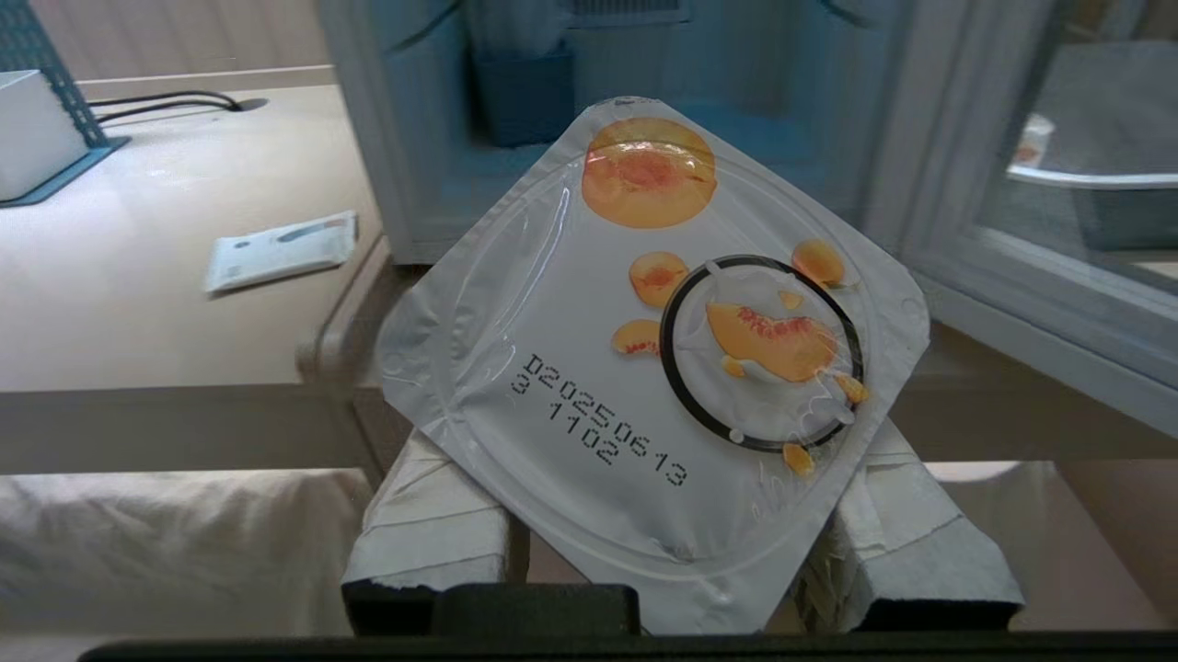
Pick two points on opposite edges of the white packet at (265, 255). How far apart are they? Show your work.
Real span: about 12.2 cm
Edges: (209, 267), (355, 236)
Span in pixels = sqrt((355 - 209)^2 + (267 - 236)^2) = 149 px
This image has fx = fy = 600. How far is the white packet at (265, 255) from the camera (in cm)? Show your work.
Distance from the camera = focal length * real span / span in pixels = 600 * 12.2 / 149 = 49.1 cm
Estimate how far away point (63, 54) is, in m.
0.910
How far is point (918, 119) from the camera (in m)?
0.334
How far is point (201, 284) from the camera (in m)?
0.497
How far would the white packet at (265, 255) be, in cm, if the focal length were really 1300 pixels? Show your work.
Distance from the camera = focal length * real span / span in pixels = 1300 * 12.2 / 149 = 106.4 cm
